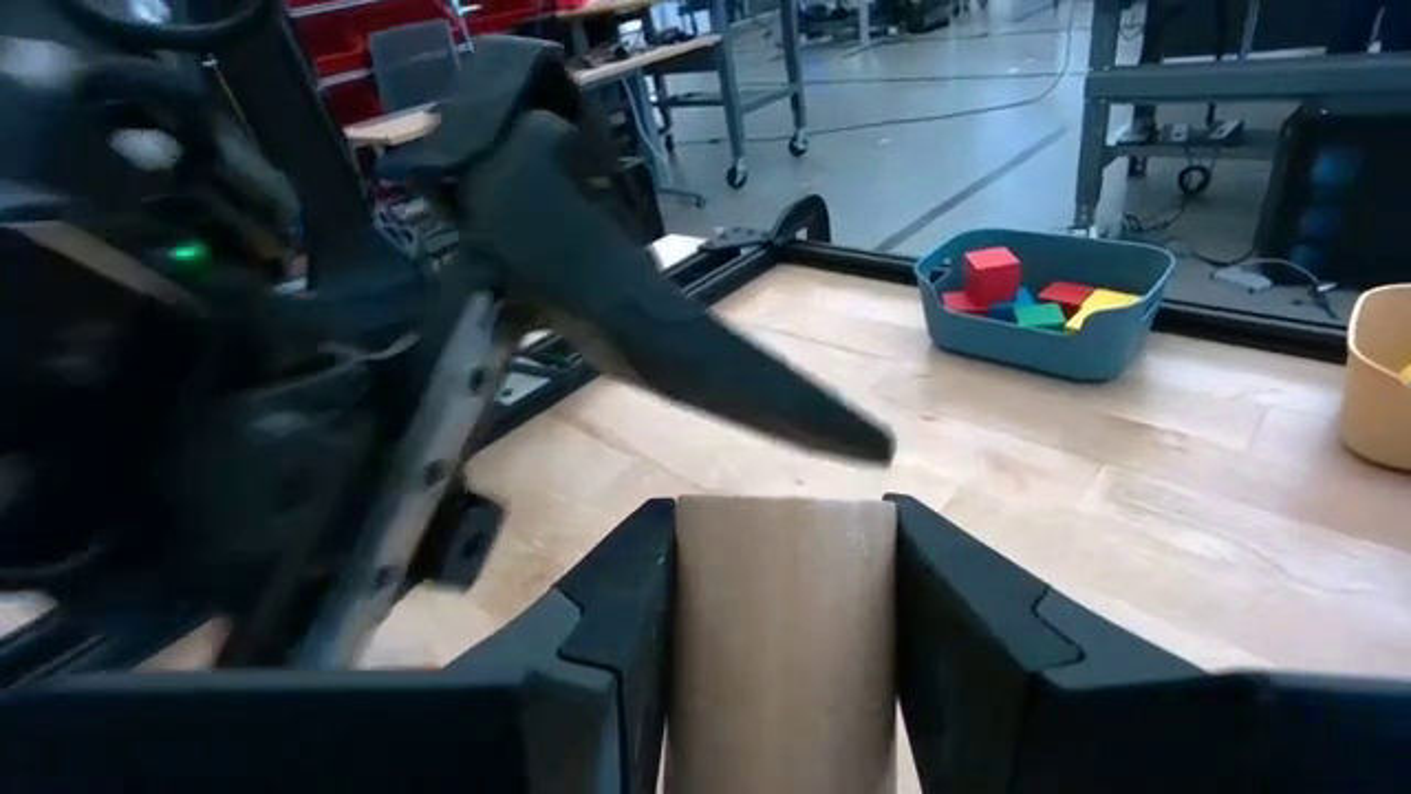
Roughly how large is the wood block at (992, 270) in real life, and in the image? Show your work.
True size ≈ 4.0 cm
Edges: (992, 248), (992, 303)
Size in the image = 303 − 248 = 55 px
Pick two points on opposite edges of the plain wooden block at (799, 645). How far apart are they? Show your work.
True size ≈ 2.6 cm
Edges: (675, 645), (891, 645)
Size in the image = 891 − 675 = 216 px
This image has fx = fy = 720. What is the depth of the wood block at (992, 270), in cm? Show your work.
Depth = focal length × true size ÷ size in the image = 720 × 4.0 ÷ 55 = 52.4 cm
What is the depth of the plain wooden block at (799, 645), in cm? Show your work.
Depth = focal length × true size ÷ size in the image = 720 × 2.6 ÷ 216 = 8.7 cm
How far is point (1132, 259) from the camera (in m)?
0.487
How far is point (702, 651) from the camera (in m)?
0.084
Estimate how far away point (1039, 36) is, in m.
4.825
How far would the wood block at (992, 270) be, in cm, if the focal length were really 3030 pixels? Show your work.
Depth = focal length × true size ÷ size in the image = 3030 × 4.0 ÷ 55 = 220.4 cm
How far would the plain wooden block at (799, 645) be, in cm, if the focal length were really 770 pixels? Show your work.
Depth = focal length × true size ÷ size in the image = 770 × 2.6 ÷ 216 = 9.3 cm
